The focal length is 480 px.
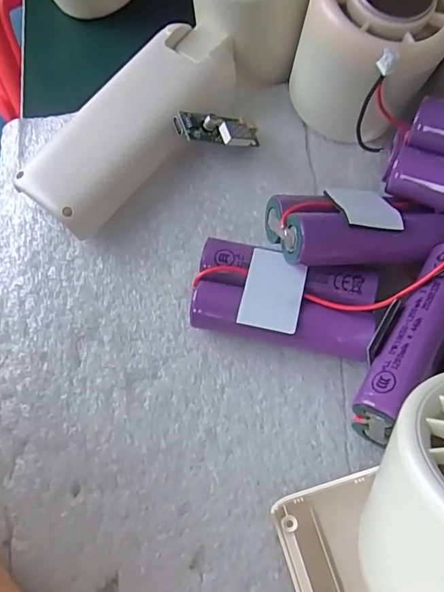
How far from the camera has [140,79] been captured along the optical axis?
20.6 cm

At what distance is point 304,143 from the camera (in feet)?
0.716

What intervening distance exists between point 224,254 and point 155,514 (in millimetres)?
93

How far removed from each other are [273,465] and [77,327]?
89mm

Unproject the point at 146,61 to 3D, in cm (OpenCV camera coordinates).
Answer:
(-3.3, -10.1, 21.0)

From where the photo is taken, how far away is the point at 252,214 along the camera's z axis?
0.204 metres

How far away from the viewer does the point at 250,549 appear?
15.1 cm

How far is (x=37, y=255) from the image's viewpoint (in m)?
0.198

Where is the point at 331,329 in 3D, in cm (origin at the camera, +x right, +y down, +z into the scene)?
(3.9, 1.2, 16.8)

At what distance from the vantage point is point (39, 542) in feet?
0.496

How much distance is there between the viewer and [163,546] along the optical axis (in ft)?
0.498

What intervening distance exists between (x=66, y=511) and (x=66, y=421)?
30 mm

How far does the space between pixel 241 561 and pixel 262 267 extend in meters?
0.098

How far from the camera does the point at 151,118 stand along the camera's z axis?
0.201 metres

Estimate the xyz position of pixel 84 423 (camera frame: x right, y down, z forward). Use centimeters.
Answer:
(-4.8, 4.5, 16.6)

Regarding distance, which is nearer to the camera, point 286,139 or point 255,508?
point 255,508

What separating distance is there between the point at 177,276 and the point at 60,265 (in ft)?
0.159

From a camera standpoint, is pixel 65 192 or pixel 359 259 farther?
pixel 65 192

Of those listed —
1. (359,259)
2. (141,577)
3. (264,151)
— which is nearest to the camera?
(141,577)

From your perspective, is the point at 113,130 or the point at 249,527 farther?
the point at 113,130

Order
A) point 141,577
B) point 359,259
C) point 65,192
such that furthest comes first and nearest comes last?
point 65,192 > point 359,259 > point 141,577

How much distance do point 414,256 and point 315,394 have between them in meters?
0.062

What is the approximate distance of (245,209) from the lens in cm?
20.4
